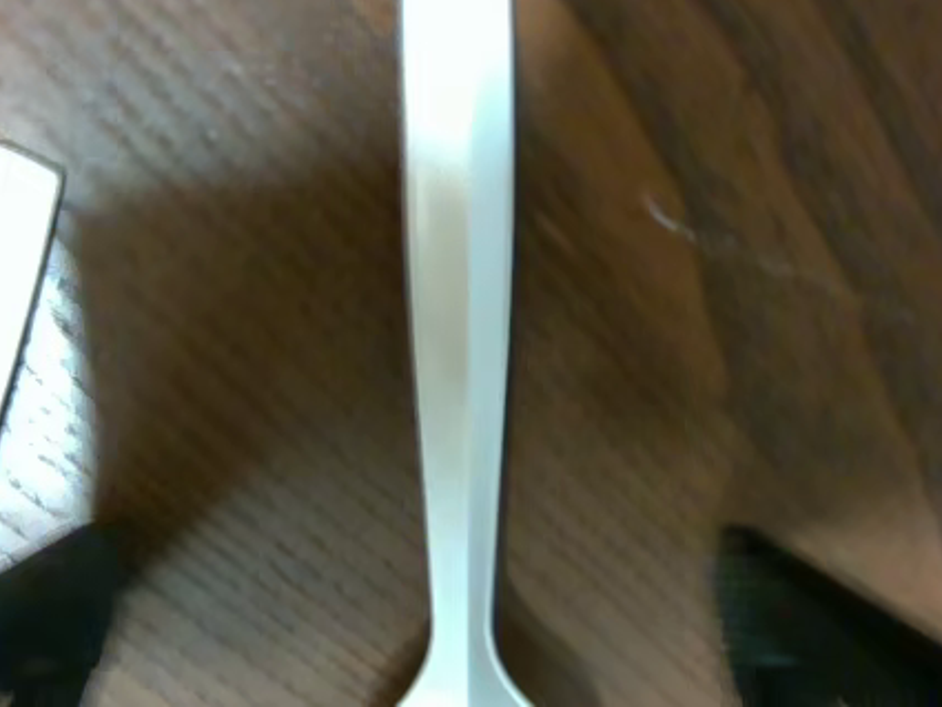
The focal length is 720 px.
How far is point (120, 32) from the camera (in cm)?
7.3
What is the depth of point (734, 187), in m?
0.08
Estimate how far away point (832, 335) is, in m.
0.09
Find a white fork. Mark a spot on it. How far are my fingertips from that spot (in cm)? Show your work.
Where the fingertips would meet: pixel (399, 564), depth ≈ 9.5 cm
White fork: pixel (457, 45), depth ≈ 7.5 cm
Forward = object depth - fingertip depth = 7.5 - 9.5 = -2.0 cm
Right of the fingertips ≈ 0.6 cm
Down from the fingertips ≈ -6.1 cm
Total distance = sqrt(forward^2 + right^2 + down^2) = sqrt((-2.0)^2 + 0.6^2 + (-6.1)^2) = 6.4 cm
